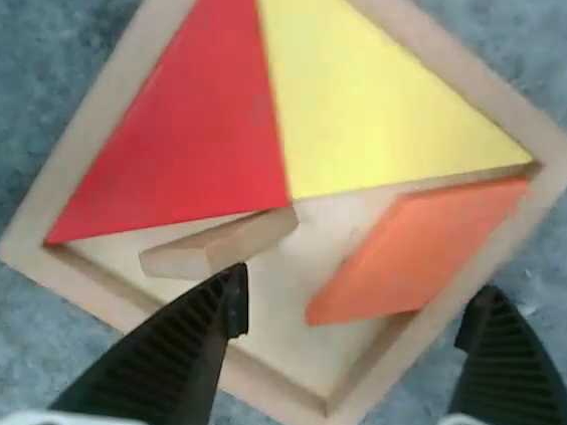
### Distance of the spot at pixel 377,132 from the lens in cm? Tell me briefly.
Roughly 12.3 cm from the viewpoint.

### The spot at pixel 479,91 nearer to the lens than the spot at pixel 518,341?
No.

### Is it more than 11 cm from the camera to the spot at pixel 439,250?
Yes.

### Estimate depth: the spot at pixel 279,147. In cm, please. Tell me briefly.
12.2 cm.

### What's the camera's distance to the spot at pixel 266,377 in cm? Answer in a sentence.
The camera is 14.8 cm from the spot at pixel 266,377.

